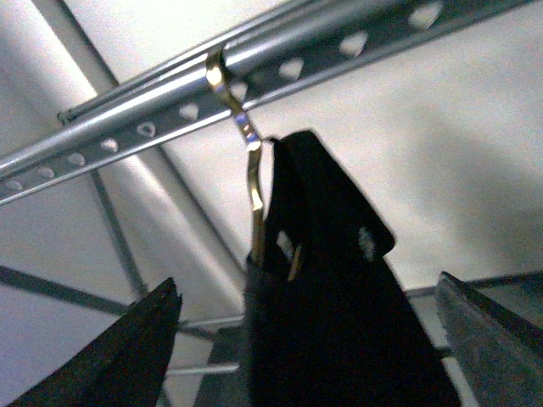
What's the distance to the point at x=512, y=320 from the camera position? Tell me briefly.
The camera is 7.5 centimeters from the point at x=512, y=320.
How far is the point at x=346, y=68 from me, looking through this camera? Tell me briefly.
I'd estimate 27.1 centimeters.
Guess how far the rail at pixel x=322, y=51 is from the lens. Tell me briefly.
Close to 26.4 centimeters.
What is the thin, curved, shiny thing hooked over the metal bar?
It is a metal hook, like the one on a hanger.
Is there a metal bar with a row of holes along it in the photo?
Yes, there is.
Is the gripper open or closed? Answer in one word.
Open
